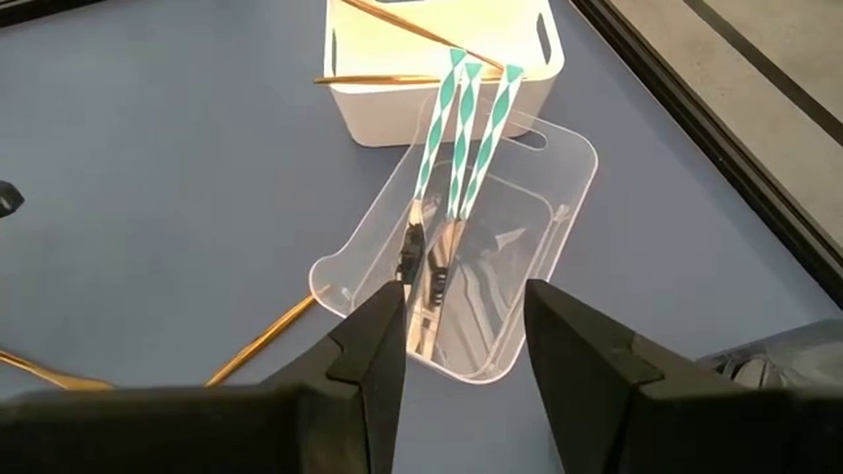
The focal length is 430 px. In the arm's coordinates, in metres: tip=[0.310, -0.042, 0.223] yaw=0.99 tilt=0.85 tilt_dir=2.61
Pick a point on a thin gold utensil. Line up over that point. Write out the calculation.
Thin gold utensil: at (71, 382)
Going straight down, the gripper lands at: (452, 408)
Error right in the image ≈ -0.292 m
Error up in the image ≈ 0.017 m
Image right, in the arm's axes = (cos(yaw), sin(yaw)) = (cos(0.99), sin(0.99)) = (0.549, 0.836)
Image up, in the arm's axes = (-sin(yaw), cos(yaw)) = (-0.836, 0.549)
Move = error right · image right + error up · image up = -0.292 · (0.549, 0.836) + 0.017 · (-0.836, 0.549) = (-0.175, -0.235) m
Goal = tip + move = (0.310, -0.042) + (-0.175, -0.235) = (0.135, -0.277) m
Distance to move = √((-0.175)² + (-0.235)²) = 0.293 m
Already lined up (within 0.02 m)? 0.293 ≥ 0.02, so no
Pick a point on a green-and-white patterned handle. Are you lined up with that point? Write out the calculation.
Green-and-white patterned handle: at (514, 74)
Going straight down, the gripper lands at: (452, 408)
Error right in the image ≈ 0.052 m
Error up in the image ≈ 0.218 m
Image right, in the arm's axes = (cos(yaw), sin(yaw)) = (cos(0.99), sin(0.99)) = (0.549, 0.836)
Image up, in the arm's axes = (-sin(yaw), cos(yaw)) = (-0.836, 0.549)
Move = error right · image right + error up · image up = 0.052 · (0.549, 0.836) + 0.218 · (-0.836, 0.549) = (-0.154, 0.163) m
Goal = tip + move = (0.310, -0.042) + (-0.154, 0.163) = (0.156, 0.121) m
Distance to move = √((-0.154)² + 0.163²) = 0.224 m
Lined up (within 0.02 m)? 0.224 ≥ 0.02, so no
